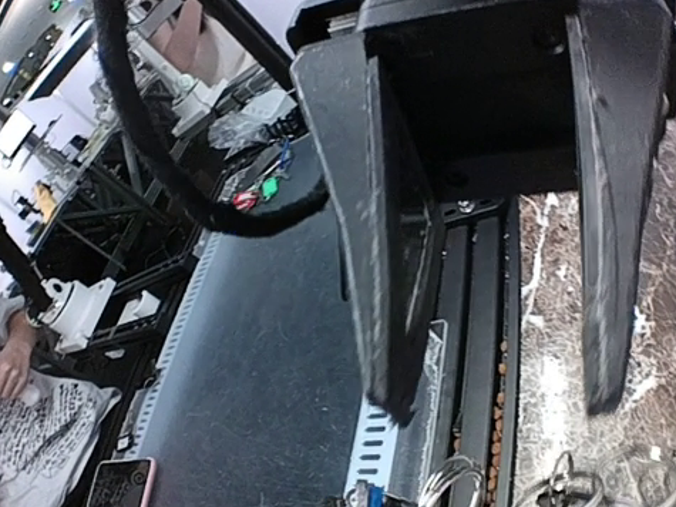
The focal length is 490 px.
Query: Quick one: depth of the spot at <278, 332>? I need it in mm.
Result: It's about 495 mm away.
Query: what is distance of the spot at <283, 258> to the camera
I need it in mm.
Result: 575 mm or so.
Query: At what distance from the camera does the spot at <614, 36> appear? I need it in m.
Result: Estimated at 0.077 m.
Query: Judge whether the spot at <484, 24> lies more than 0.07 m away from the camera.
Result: yes
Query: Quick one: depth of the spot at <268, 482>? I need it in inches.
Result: The spot at <268, 482> sits about 14.9 in away.
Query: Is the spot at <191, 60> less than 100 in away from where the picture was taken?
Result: yes
